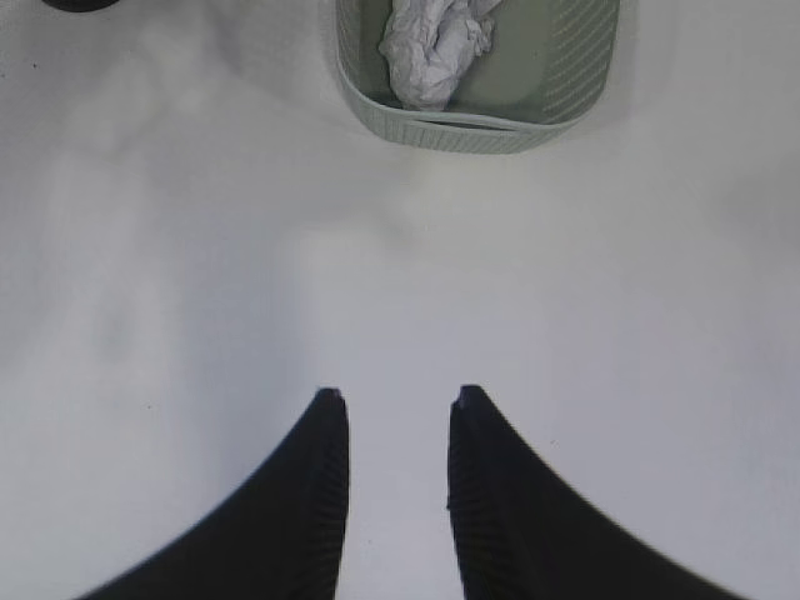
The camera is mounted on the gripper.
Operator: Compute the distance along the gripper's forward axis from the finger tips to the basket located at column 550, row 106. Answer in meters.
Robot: 0.305 meters
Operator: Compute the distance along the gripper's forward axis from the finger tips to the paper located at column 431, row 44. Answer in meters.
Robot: 0.302 meters
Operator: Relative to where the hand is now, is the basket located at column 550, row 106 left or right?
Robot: Right
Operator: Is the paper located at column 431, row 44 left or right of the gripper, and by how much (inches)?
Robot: Right: 1.1 inches
